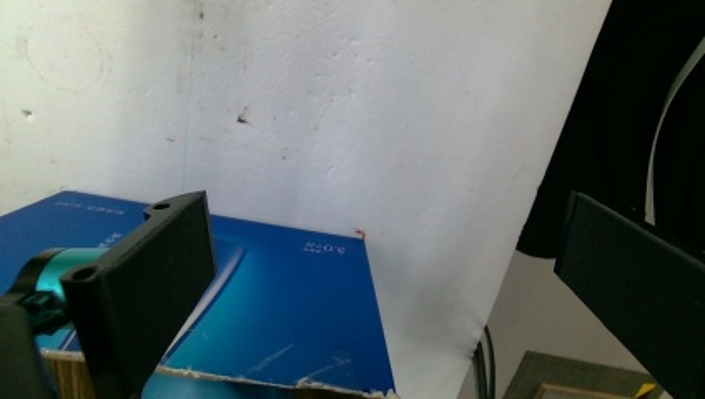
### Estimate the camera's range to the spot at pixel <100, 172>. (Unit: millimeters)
284

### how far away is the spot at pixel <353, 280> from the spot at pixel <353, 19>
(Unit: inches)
7.4

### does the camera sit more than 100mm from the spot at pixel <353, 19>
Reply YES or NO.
YES.

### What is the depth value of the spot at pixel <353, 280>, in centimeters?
25.0

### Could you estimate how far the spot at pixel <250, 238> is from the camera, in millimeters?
277

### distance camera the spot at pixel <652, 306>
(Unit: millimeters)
70

